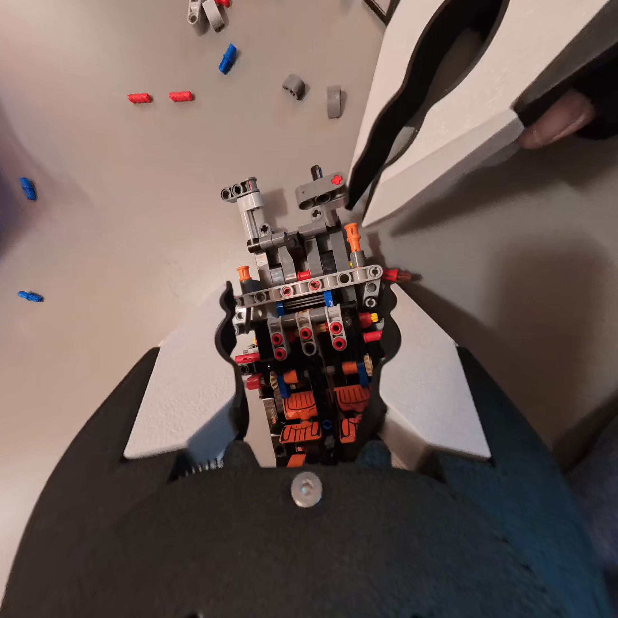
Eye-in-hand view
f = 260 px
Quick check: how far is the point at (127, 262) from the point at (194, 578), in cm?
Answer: 20.5 centimetres.
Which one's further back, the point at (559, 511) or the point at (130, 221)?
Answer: The point at (130, 221).
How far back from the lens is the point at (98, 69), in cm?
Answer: 18.7 centimetres.
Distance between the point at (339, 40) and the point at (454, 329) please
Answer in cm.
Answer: 18.7 centimetres.
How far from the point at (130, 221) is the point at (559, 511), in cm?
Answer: 24.8 centimetres.
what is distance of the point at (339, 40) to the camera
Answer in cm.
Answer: 15.7 centimetres.
